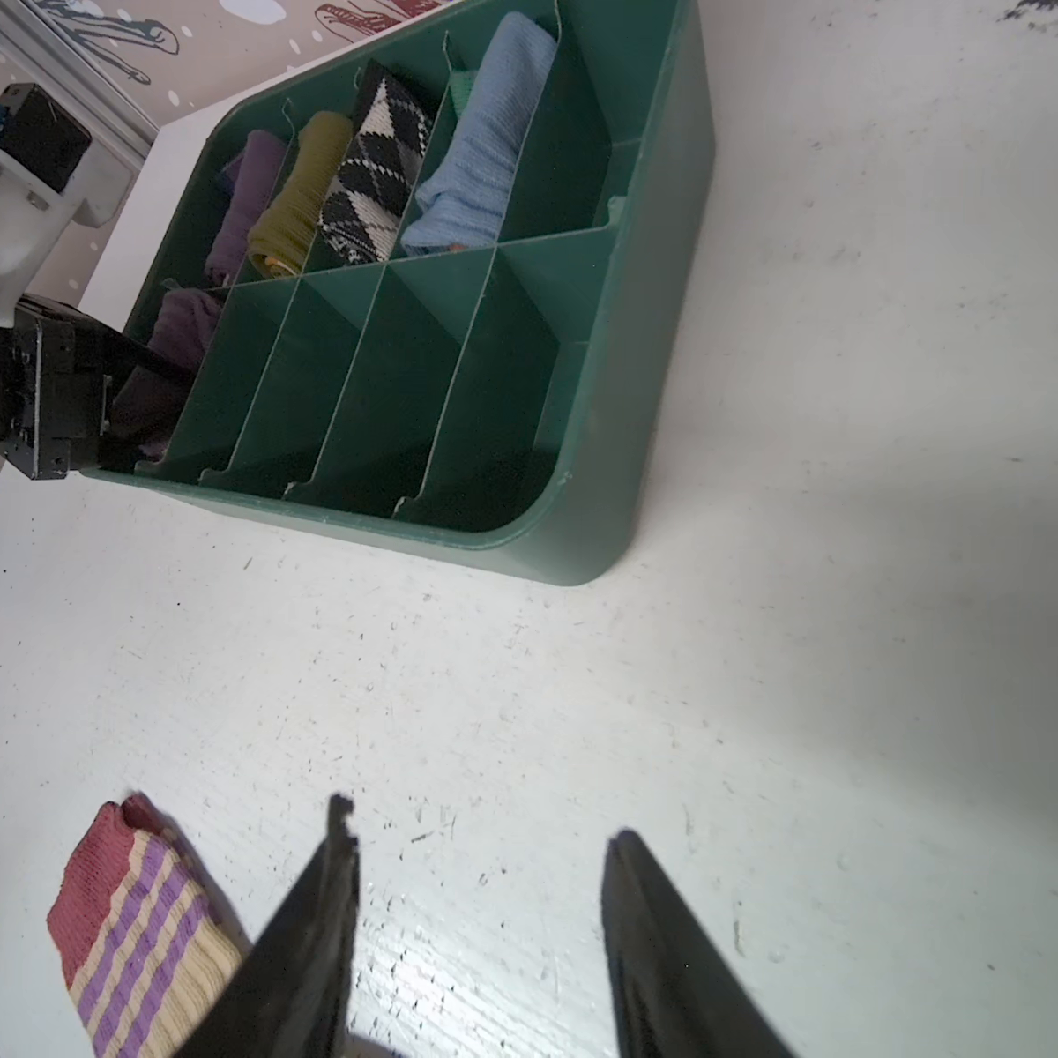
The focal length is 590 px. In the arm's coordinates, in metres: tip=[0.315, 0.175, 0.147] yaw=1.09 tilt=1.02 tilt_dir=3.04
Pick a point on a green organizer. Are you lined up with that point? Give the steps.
Green organizer: pixel (503, 346)
Going straight down, the gripper lands at: (677, 836)
Error right in the picture: about -0.032 m
Error up in the picture: about 0.168 m
Picture right, in the arm's axes = (cos(yaw), sin(yaw)) = (cos(1.09), sin(1.09)) = (0.462, 0.887)
Picture up, in the arm's axes = (-sin(yaw), cos(yaw)) = (-0.887, 0.462)
Move = error right * picture right + error up * picture up = -0.032 * (0.462, 0.887) + 0.168 * (-0.887, 0.462) = (-0.164, 0.049) m
Goal = tip + move = (0.315, 0.175) + (-0.164, 0.049) = (0.151, 0.224) m
Length of the move = sqrt((-0.164)^2 + 0.049^2) = 0.171 m
Lined up (within 0.02 m)? 0.171 >= 0.02, so no
